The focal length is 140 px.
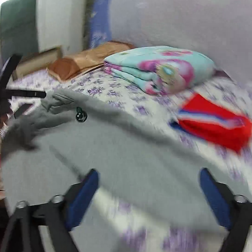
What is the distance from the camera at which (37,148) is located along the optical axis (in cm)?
31.5

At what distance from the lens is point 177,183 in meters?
0.248

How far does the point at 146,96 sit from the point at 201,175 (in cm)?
41.6

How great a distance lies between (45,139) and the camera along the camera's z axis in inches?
13.38

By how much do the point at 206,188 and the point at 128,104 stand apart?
38.0 cm

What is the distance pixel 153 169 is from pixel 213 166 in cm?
13.9

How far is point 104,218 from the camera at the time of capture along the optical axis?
203 millimetres

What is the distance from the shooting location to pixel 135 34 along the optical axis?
0.908 meters

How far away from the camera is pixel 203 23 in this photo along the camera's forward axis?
0.535 m

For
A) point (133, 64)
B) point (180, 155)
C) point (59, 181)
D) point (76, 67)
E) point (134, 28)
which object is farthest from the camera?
point (134, 28)

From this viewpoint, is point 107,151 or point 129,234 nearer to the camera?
point 129,234

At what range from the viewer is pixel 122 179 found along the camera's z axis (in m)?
0.265

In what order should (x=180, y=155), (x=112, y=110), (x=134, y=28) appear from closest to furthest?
(x=180, y=155)
(x=112, y=110)
(x=134, y=28)

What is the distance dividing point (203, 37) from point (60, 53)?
152.4 centimetres

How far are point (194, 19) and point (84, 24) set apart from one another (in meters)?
1.417

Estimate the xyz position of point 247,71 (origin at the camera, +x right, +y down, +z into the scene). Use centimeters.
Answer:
(57.9, -28.3, 46.8)

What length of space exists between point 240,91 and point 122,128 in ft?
1.868

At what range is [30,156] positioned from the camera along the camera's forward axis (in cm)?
29.3

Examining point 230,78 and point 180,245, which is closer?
point 180,245

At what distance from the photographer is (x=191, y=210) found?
0.655ft

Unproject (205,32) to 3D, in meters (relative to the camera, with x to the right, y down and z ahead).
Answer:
(0.400, -0.514, 0.554)

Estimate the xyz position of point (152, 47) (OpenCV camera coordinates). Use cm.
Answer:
(14.2, -47.0, 74.6)
